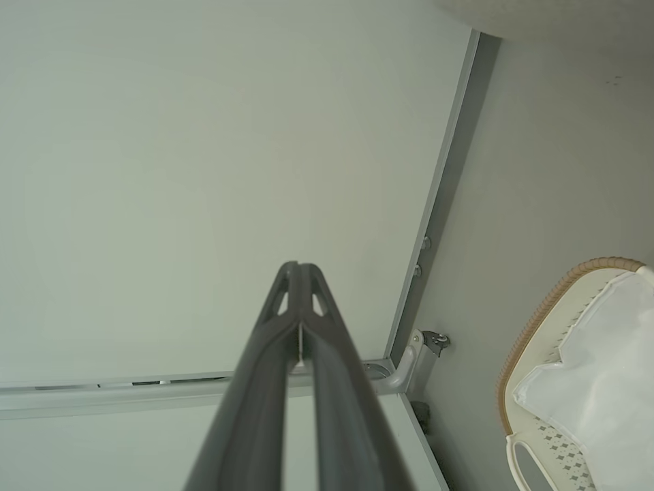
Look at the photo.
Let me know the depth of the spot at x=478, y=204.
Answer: 31.3 in
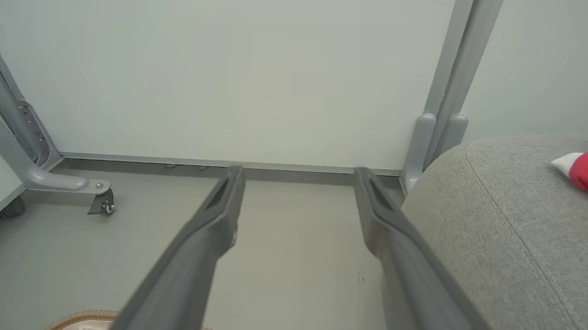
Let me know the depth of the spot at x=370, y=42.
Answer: 20.8 in
